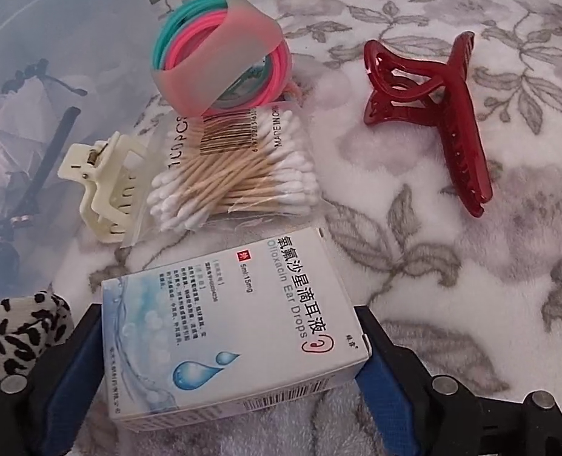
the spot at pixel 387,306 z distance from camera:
13.8 cm
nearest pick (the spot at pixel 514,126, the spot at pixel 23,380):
the spot at pixel 23,380
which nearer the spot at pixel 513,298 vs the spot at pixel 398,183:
the spot at pixel 513,298
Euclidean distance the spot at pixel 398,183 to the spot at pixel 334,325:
9.2 cm
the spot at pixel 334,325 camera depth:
9.7 cm
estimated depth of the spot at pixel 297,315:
9.9 cm
